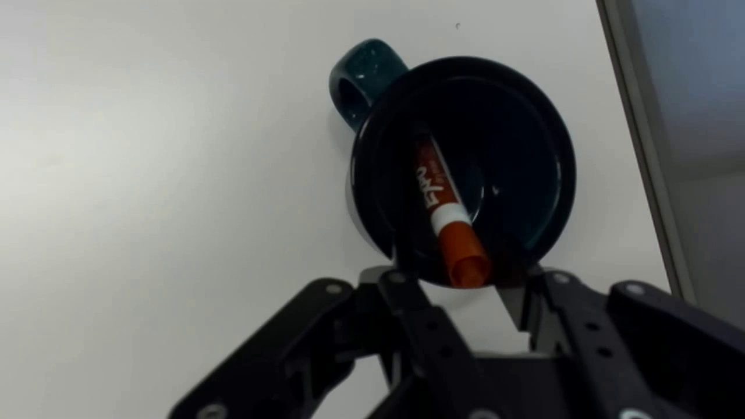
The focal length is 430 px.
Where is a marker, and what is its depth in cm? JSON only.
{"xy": [461, 249], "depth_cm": 17.4}
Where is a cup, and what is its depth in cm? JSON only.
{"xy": [490, 115], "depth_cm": 22.1}
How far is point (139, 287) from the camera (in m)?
0.252
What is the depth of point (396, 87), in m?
0.187
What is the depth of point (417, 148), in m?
0.235
